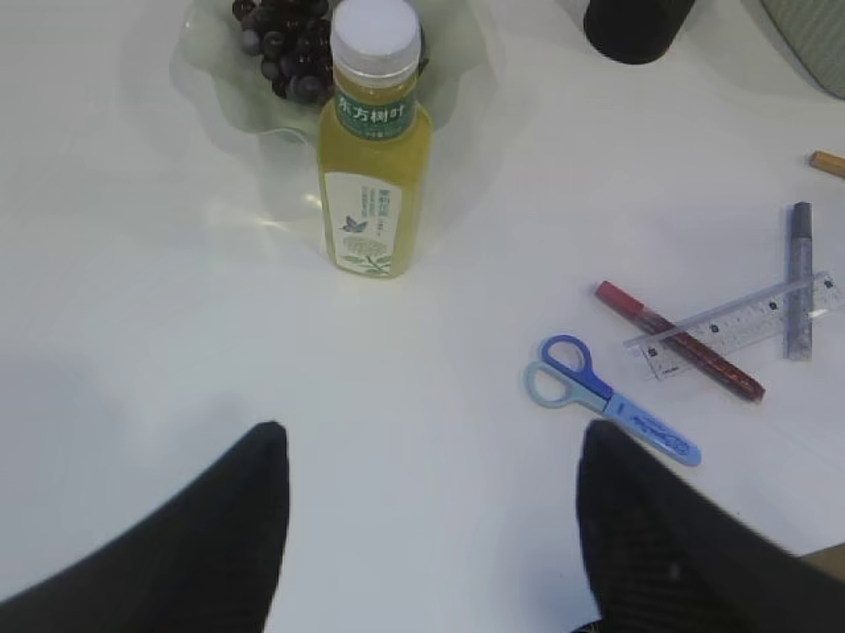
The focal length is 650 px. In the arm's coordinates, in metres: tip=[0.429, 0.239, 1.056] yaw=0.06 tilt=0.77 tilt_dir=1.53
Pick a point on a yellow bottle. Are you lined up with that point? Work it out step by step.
Yellow bottle: at (375, 157)
Going straight down, the gripper lands at: (380, 537)
Error right in the image ≈ -0.014 m
Error up in the image ≈ 0.178 m
Image right, in the arm's axes = (cos(yaw), sin(yaw)) = (cos(0.06), sin(0.06)) = (0.998, 0.060)
Image up, in the arm's axes = (-sin(yaw), cos(yaw)) = (-0.060, 0.998)
Move = error right × image right + error up × image up = -0.014 × (0.998, 0.060) + 0.178 × (-0.060, 0.998) = (-0.025, 0.177) m
Target = tip + move = (0.429, 0.239) + (-0.025, 0.177) = (0.404, 0.416) m
Distance to move = √((-0.025)² + 0.177²) = 0.179 m
Lined up (within 0.02 m)? 0.179 ≥ 0.02, so no
